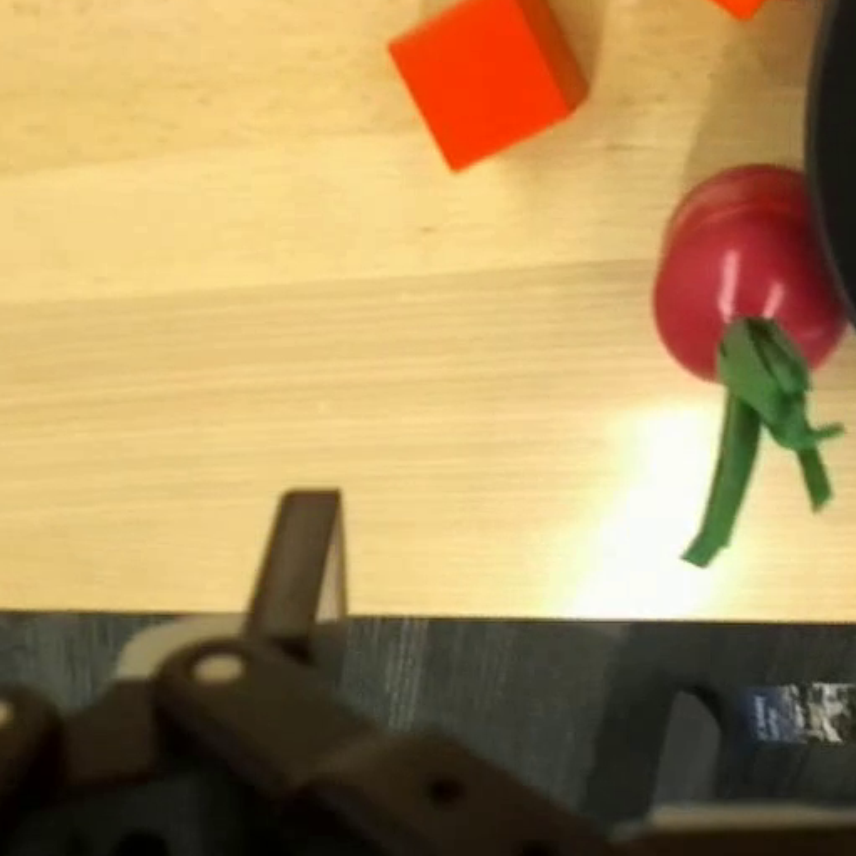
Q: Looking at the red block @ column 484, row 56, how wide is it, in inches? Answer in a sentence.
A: The real width of the red block @ column 484, row 56 is roughly 1.6 in.
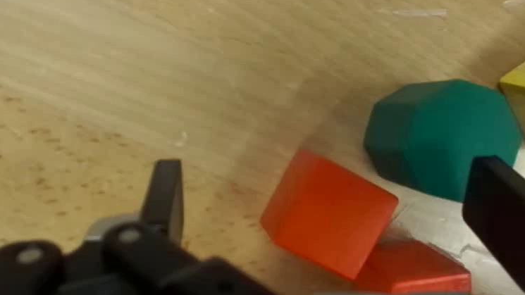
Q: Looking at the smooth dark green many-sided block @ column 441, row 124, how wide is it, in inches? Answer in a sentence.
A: The real width of the smooth dark green many-sided block @ column 441, row 124 is roughly 2.0 in.
